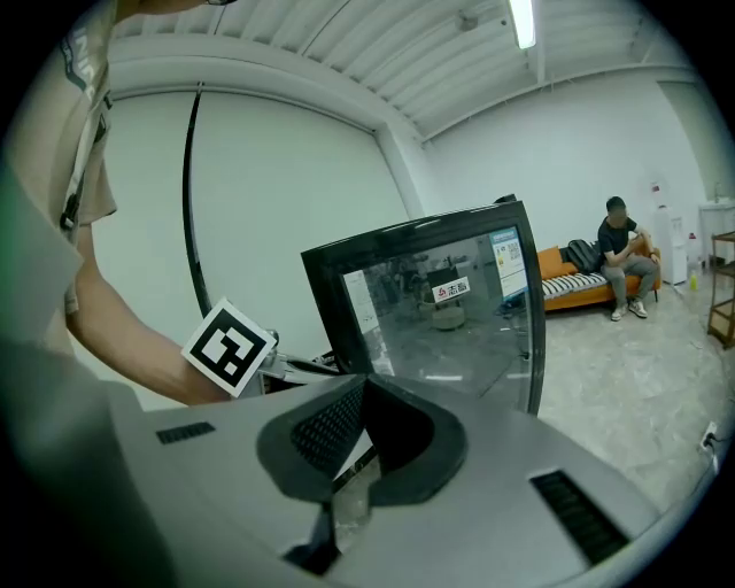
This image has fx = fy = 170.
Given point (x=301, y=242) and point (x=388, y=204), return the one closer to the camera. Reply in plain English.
That's point (x=301, y=242).
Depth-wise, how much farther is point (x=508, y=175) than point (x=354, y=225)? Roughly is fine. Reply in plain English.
I'd say 399 millimetres.
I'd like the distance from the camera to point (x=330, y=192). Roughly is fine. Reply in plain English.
About 1103 millimetres from the camera.
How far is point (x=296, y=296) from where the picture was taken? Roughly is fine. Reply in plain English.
The camera is 882 millimetres from point (x=296, y=296).
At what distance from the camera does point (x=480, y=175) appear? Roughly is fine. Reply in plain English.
Depth: 1827 millimetres.
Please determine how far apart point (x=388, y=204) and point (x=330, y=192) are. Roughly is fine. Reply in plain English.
~609 millimetres
